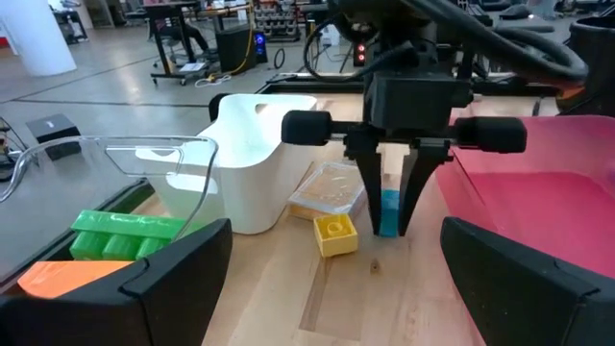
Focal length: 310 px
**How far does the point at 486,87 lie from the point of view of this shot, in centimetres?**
59.9

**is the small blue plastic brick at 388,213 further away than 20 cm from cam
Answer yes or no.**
yes

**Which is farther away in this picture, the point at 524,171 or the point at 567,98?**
point at 567,98

